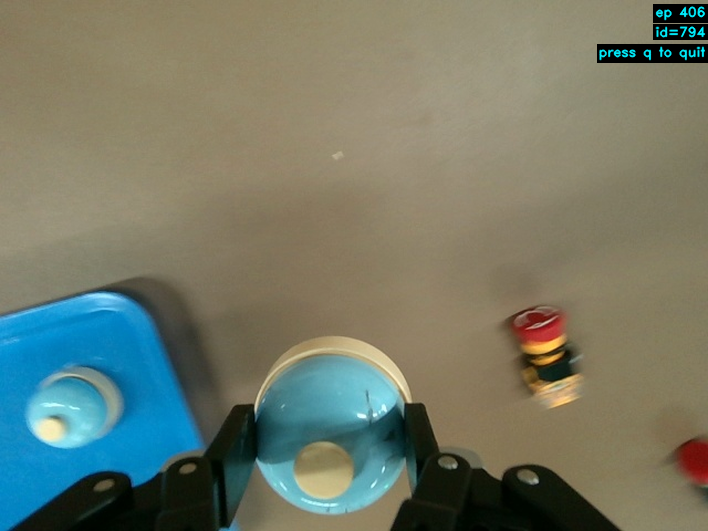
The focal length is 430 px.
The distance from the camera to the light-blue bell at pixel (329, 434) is 13.9 cm.
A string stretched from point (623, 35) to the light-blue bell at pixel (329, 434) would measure 34.7 cm.
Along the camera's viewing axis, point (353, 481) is 14.0 cm out.
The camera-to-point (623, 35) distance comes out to 30.9 cm.
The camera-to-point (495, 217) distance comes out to 33.9 cm.
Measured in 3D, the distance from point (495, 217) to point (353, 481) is 25.3 cm.
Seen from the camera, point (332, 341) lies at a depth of 16.8 cm.
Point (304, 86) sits 31.5 cm from the camera.
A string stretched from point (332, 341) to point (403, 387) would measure 3.2 cm.
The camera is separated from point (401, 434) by 14.8 cm.
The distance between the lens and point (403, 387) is 16.1 cm.
